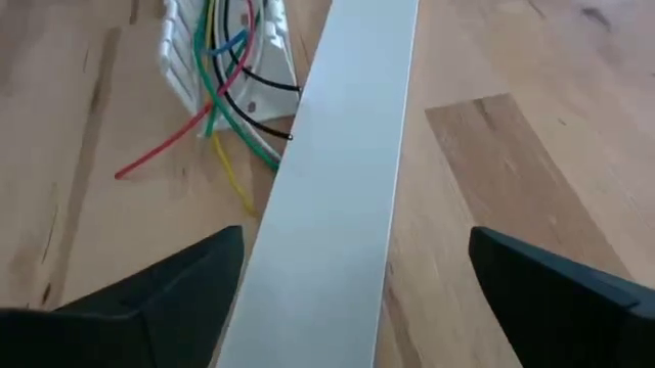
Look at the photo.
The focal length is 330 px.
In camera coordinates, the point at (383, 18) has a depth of 19.8 cm.
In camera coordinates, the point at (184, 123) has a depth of 17.5 cm.
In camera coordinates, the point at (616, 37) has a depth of 17.6 cm.
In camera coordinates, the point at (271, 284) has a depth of 12.6 cm.
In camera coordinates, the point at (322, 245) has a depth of 13.2 cm.
